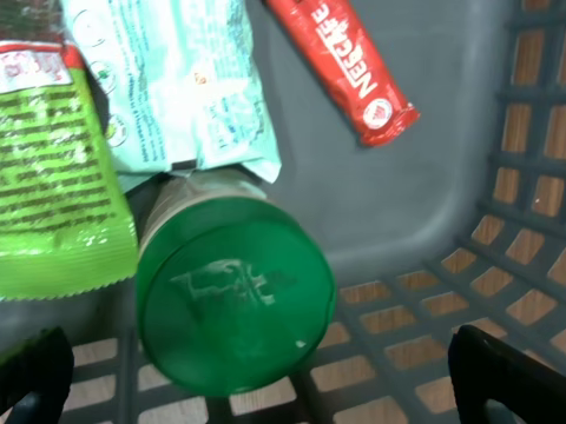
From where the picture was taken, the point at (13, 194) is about 122 mm away.
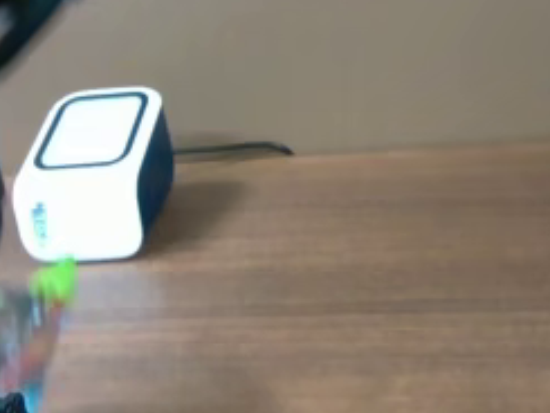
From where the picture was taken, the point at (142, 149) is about 529 mm away.
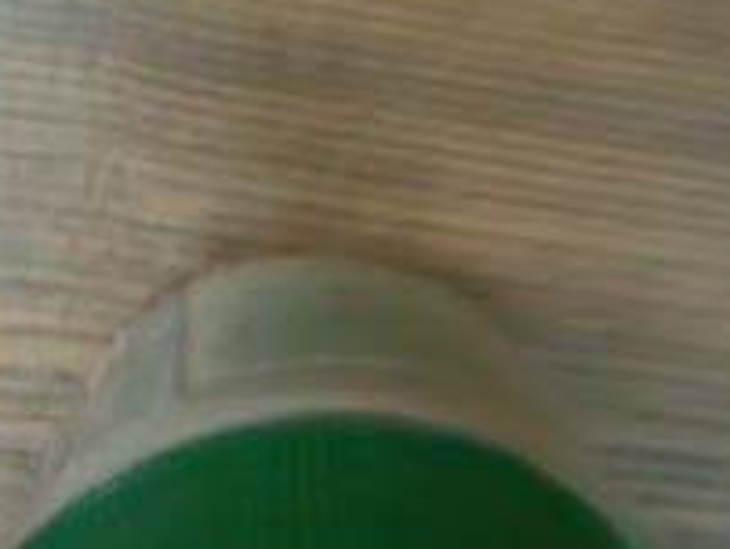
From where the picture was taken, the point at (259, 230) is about 156 mm away.
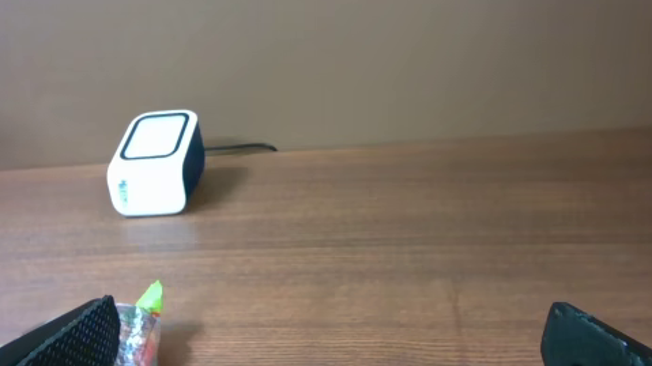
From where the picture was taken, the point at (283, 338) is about 337 mm away.
